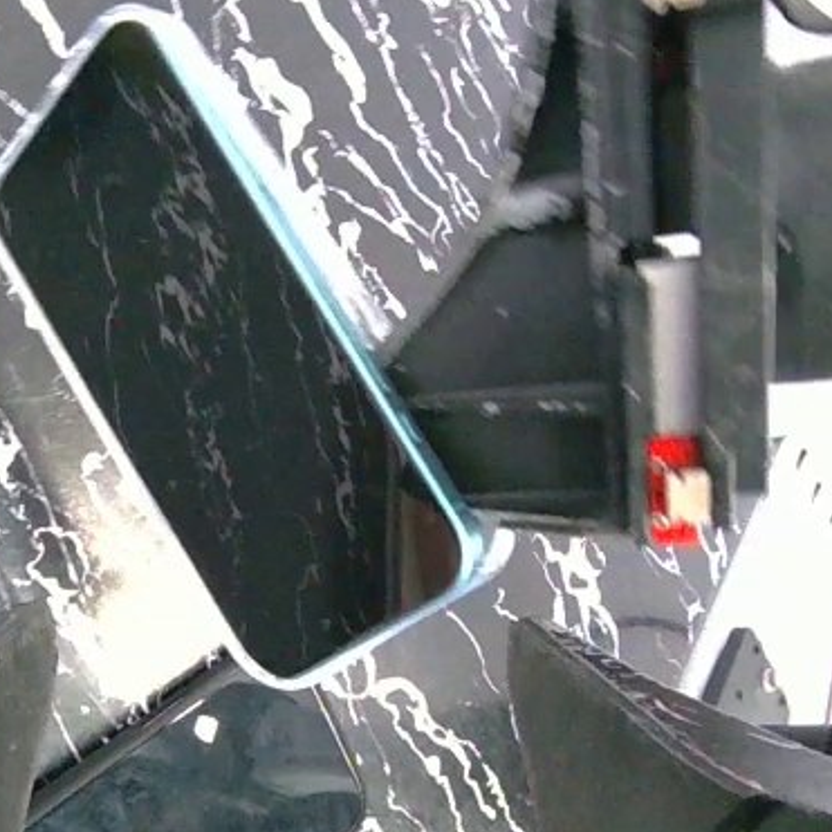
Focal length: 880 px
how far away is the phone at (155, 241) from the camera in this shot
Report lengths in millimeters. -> 196
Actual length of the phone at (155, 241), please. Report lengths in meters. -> 0.146
